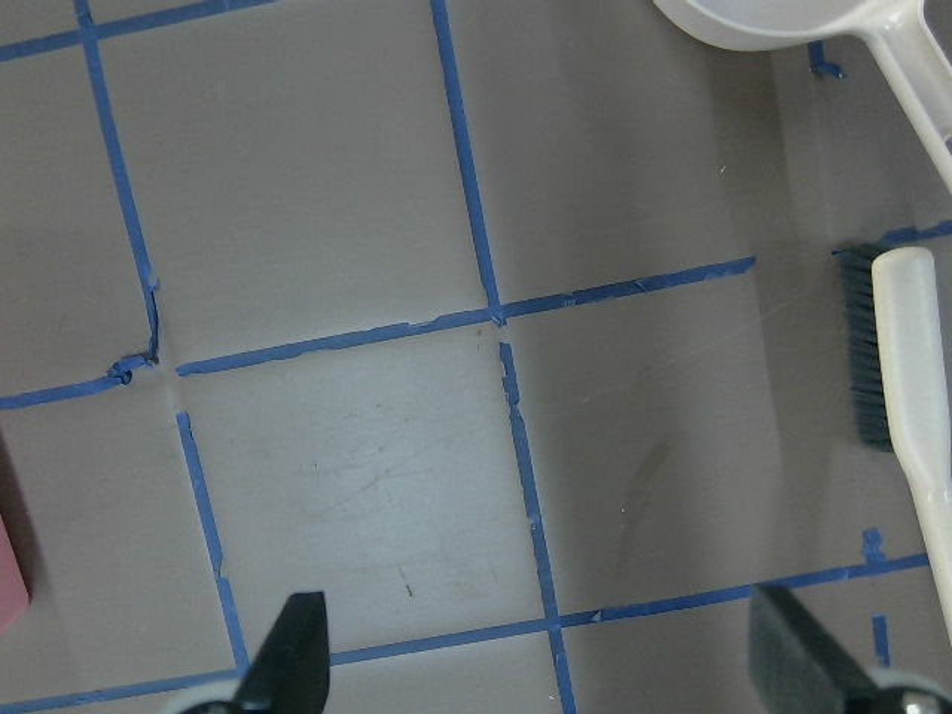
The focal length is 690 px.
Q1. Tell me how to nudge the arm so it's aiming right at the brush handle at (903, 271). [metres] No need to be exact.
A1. 0.25 metres to the right and 0.08 metres up.

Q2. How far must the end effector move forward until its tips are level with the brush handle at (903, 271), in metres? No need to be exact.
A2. 0.28 metres.

